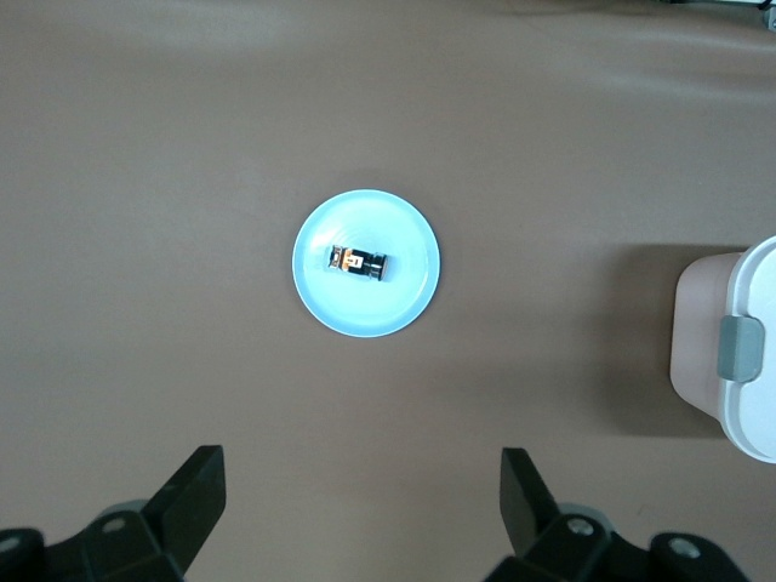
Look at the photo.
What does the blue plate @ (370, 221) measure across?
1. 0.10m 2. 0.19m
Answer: 2.
